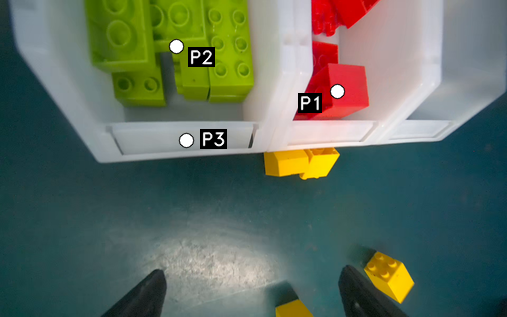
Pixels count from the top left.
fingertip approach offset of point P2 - 77 mm
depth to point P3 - 126 mm
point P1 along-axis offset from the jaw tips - 89 mm
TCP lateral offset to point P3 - 43 mm left
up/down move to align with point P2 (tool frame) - 105 mm up
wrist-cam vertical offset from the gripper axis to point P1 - 79 mm up
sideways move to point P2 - 46 mm left
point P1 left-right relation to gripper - right
